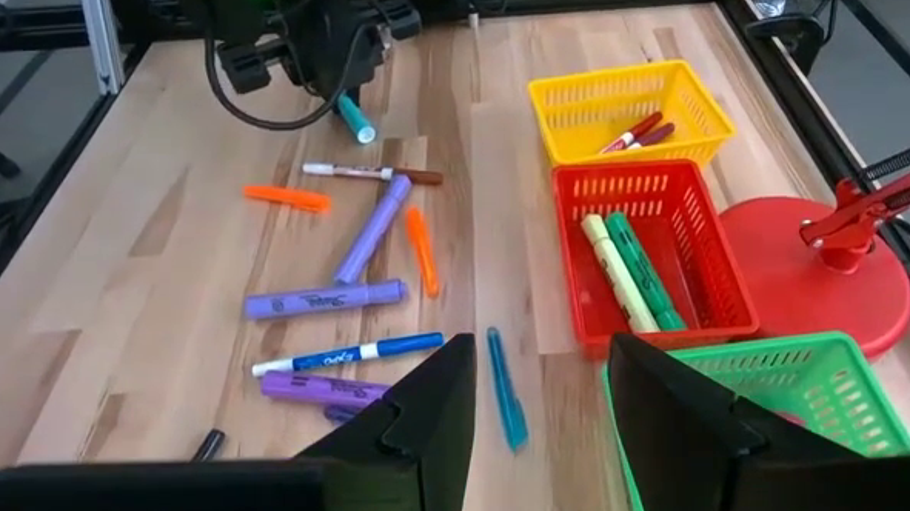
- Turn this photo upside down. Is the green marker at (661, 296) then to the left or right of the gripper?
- Left.
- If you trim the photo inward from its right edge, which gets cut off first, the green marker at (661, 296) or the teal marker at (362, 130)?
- The green marker.
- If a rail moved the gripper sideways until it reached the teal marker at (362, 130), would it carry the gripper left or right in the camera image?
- Left.
